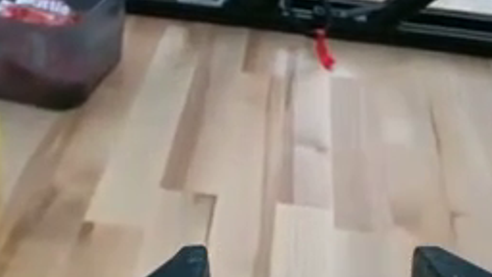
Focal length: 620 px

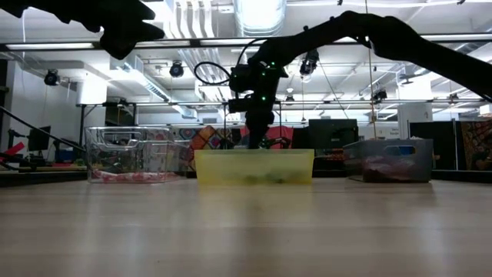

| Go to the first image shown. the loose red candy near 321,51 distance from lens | 0.658 m |
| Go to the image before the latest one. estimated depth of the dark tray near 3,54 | 0.509 m |
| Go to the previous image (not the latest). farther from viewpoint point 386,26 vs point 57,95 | point 386,26 |
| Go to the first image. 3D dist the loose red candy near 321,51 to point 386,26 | 0.085 m |
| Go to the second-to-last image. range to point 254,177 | 0.482 m |
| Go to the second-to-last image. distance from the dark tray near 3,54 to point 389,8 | 0.395 m |
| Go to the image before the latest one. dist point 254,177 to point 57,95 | 0.183 m |
